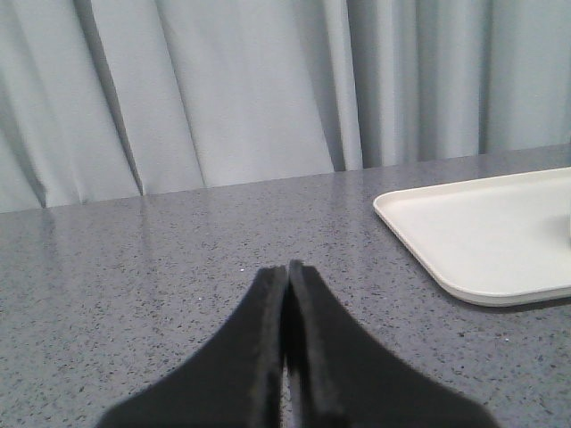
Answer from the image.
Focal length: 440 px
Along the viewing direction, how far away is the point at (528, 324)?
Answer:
0.258 m.
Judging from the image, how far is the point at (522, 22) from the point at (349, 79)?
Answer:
0.242 m.
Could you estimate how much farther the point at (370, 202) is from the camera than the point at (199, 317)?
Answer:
0.183 m.
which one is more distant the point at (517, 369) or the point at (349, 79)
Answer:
The point at (349, 79).
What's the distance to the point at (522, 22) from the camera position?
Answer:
0.586 m.
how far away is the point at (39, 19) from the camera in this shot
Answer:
0.528 m.
